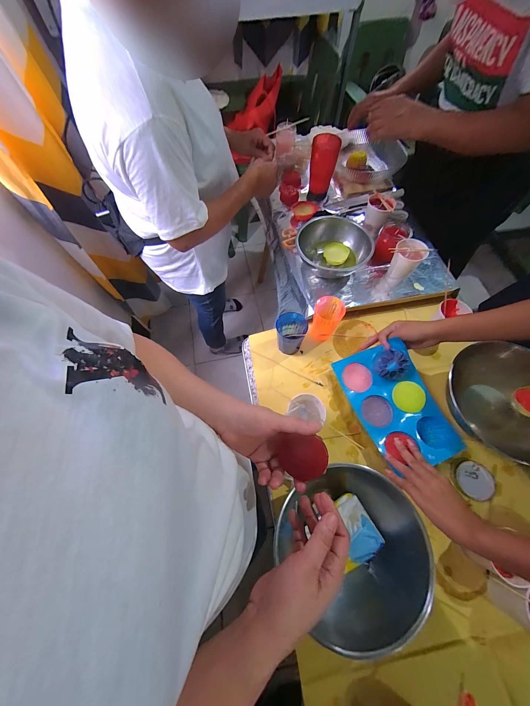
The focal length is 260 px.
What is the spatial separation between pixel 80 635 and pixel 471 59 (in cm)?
99.6

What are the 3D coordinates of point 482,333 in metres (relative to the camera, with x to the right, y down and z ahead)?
(0.403, -0.035, 0.473)

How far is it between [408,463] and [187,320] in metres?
1.287

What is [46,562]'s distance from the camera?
12.5 cm

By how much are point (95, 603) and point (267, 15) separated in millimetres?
1554

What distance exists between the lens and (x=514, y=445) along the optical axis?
0.484 meters

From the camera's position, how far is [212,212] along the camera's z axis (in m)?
0.563

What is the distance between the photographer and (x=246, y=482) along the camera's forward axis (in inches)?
14.38

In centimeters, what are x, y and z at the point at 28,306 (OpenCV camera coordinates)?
(-15.5, -3.1, 16.7)

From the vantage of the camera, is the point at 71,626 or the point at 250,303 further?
the point at 250,303

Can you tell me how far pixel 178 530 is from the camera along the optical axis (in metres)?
0.184

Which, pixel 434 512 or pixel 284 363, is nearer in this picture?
pixel 434 512

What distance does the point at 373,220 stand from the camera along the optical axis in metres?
0.734

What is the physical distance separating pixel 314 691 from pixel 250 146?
1167 mm

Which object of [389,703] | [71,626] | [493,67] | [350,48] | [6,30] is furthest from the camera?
[350,48]

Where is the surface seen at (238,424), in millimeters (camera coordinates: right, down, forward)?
(-35, 95, 339)

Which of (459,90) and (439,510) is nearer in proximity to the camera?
(439,510)

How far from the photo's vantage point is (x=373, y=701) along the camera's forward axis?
38.0 centimetres

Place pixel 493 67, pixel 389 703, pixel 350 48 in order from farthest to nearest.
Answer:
pixel 350 48 > pixel 493 67 > pixel 389 703

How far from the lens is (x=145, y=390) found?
194 millimetres

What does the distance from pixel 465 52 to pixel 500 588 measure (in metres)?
1.025

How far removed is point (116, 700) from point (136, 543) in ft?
0.197

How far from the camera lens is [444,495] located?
15.43 inches
